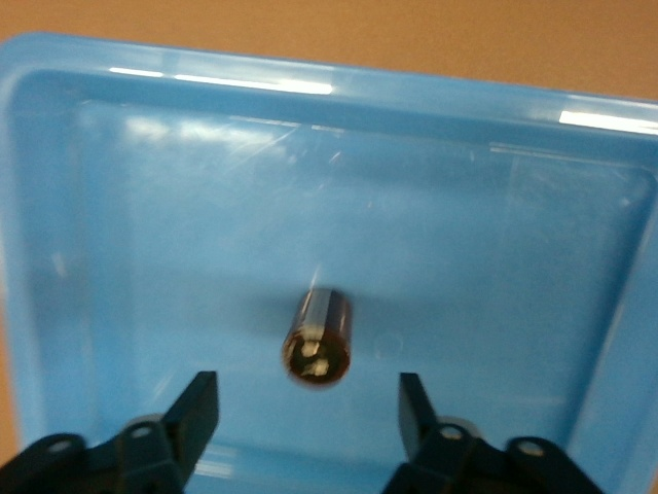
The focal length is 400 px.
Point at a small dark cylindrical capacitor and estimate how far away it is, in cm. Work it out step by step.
Location: (316, 345)
Opposite edges: (288, 335), (350, 337)
Size in the image = √((350 − 288)² + (337 − 335)²) = 62 px
Physical size ≈ 2.6 cm
Distance from the camera = focal length × physical size / size in the image = 400 × 2.6 / 62 = 16.8 cm
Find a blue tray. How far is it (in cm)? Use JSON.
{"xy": [186, 187], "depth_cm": 20.2}
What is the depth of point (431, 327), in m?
0.216
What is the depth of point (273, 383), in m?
0.233
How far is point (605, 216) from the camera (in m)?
0.194
